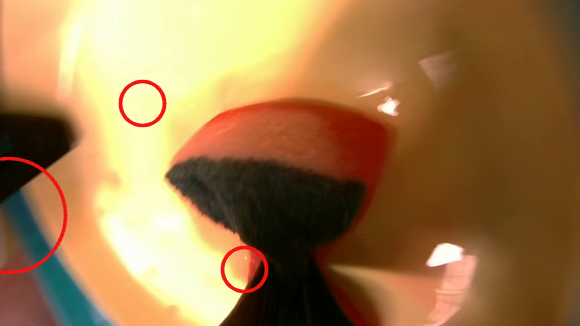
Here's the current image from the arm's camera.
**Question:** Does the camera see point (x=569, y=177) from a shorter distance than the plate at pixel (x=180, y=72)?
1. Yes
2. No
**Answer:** 1

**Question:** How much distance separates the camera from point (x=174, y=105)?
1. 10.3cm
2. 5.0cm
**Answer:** 1

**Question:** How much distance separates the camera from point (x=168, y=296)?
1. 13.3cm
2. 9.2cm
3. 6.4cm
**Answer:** 1

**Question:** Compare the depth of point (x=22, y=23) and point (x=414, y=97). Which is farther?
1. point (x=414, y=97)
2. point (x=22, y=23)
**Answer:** 2

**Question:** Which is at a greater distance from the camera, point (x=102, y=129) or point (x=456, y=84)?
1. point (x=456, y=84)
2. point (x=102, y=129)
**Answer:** 2

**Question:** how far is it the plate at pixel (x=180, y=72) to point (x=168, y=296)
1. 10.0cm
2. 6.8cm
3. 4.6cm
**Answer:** 1

